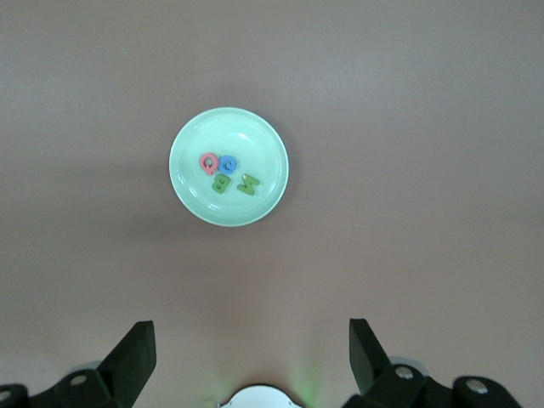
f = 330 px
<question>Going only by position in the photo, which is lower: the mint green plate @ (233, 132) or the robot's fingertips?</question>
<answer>the robot's fingertips</answer>
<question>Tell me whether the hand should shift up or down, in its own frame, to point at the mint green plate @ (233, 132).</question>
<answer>up</answer>
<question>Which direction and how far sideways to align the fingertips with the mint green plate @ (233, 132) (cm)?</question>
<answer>5 left</answer>
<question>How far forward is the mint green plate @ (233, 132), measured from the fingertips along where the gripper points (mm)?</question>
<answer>403</answer>
